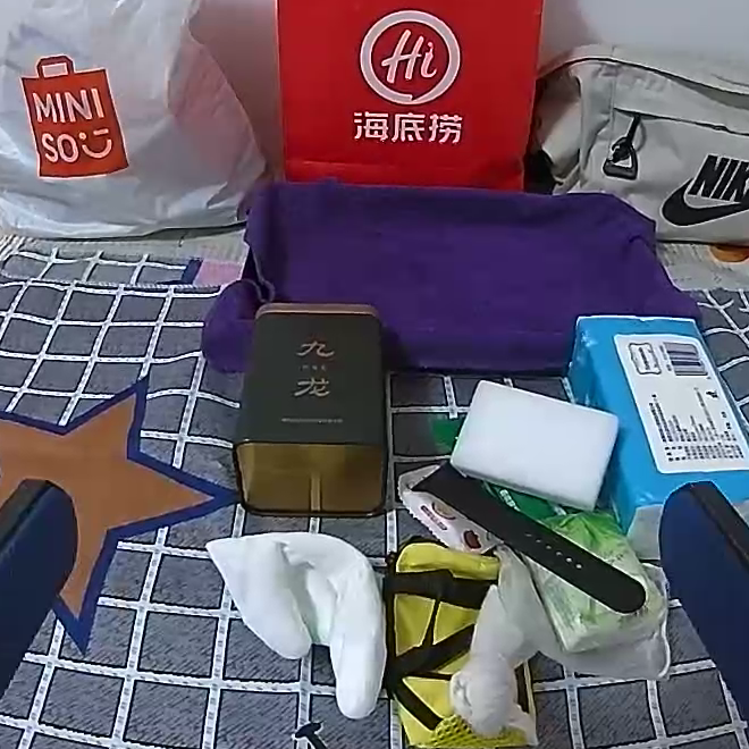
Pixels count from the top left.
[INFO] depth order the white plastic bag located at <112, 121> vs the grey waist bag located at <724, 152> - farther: grey waist bag
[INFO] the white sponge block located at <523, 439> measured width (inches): 2.0
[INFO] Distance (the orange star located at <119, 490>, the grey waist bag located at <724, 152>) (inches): 23.3
